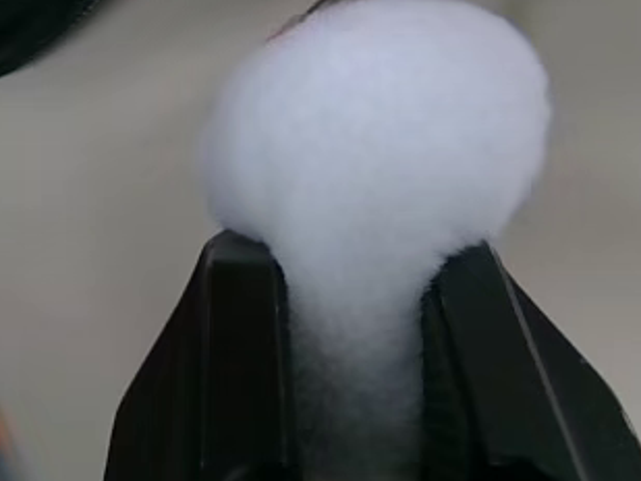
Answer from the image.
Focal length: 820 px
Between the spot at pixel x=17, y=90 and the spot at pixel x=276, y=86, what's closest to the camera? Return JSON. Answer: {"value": "spot at pixel x=276, y=86"}
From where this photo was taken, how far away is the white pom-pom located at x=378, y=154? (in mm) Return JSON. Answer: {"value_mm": 74}
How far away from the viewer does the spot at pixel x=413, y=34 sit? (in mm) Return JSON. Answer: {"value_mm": 78}
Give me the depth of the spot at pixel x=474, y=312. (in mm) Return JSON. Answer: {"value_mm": 71}
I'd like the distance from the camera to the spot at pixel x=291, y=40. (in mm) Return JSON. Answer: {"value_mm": 81}
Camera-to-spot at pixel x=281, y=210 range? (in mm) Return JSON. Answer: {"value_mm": 76}
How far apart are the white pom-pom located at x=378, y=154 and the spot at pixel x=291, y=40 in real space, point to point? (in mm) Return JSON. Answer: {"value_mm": 16}
